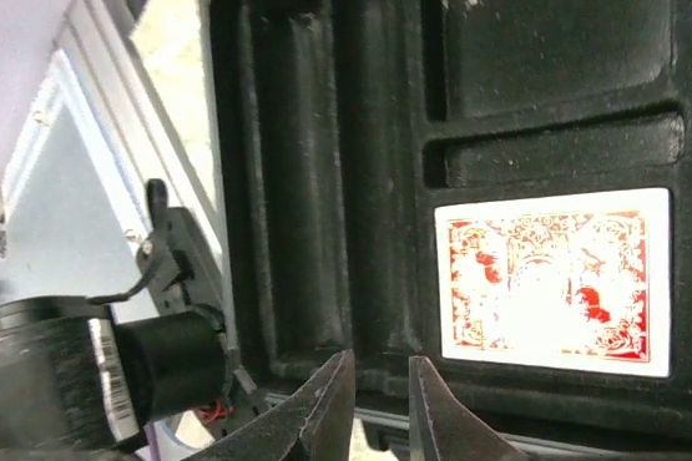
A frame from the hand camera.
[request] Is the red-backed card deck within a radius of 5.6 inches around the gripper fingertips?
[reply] Yes.
